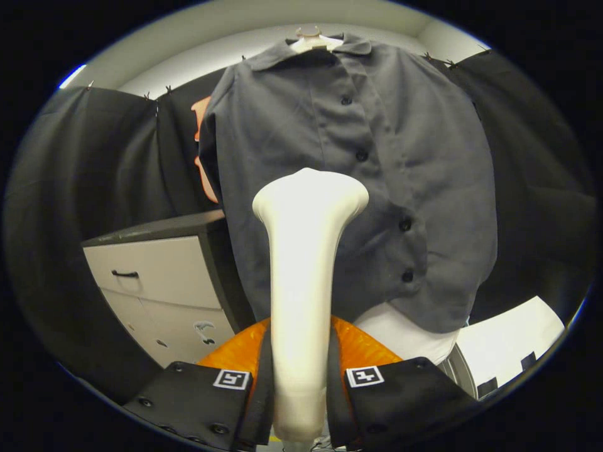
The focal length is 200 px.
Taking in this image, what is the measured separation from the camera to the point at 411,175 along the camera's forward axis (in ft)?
0.736

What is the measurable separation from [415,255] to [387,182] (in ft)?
0.359

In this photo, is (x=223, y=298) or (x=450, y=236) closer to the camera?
(x=450, y=236)

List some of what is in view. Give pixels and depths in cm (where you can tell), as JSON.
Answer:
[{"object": "dark grey shirt", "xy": [395, 163], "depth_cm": 22.7}, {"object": "black handle", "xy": [127, 275]}, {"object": "small white square tag", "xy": [232, 379]}, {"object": "white cabinet", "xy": [156, 282], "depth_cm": 32.1}, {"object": "white steamer", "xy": [304, 276], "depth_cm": 11.8}, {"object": "pale hanger", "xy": [312, 40]}]

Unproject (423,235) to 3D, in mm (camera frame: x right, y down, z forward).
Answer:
(146, 12, 210)

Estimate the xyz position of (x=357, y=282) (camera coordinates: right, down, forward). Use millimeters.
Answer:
(74, 87, 253)

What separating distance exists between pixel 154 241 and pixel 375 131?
16.29 inches

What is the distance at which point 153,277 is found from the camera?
0.318m

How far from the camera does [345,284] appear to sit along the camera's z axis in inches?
10.10

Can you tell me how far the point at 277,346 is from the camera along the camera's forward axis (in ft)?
0.309

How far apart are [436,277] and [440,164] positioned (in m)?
0.174

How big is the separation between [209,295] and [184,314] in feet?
0.380

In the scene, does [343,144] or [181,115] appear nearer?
[343,144]

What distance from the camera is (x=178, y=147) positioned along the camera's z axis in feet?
3.175

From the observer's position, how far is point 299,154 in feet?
0.828

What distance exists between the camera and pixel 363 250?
245 mm

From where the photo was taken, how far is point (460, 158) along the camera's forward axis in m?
0.200

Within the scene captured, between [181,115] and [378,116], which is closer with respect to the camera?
[378,116]
